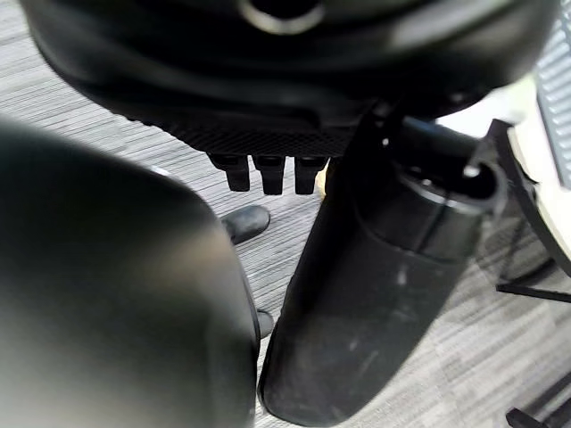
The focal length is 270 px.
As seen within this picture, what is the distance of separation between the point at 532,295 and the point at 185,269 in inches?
32.68

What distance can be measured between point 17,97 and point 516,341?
127.6cm

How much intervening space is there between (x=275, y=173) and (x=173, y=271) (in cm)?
10.8

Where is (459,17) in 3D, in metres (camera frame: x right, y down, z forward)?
(0.023, -0.029, 0.038)

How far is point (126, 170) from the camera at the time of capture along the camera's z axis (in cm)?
6.5

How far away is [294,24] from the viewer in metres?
0.040

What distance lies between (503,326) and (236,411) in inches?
34.62

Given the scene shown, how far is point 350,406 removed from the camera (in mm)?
70

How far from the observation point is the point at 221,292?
80 millimetres

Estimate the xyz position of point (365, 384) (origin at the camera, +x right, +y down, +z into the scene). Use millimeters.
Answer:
(15, 37, 64)

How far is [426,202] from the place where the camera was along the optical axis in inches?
1.65

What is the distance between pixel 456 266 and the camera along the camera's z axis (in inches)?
1.82

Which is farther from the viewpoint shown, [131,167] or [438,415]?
[438,415]

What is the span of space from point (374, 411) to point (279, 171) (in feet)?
2.195

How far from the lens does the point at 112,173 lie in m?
0.061

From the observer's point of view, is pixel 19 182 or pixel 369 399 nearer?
pixel 19 182

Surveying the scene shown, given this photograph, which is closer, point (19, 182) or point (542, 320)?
point (19, 182)

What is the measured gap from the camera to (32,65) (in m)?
0.533

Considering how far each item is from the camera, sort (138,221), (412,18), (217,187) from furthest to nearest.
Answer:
1. (217,187)
2. (138,221)
3. (412,18)

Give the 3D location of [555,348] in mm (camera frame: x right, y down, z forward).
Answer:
(714, 343, 755)

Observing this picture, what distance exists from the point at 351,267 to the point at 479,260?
0.803m

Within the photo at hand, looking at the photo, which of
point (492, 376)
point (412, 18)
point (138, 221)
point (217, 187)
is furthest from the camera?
point (492, 376)

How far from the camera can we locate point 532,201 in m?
0.336
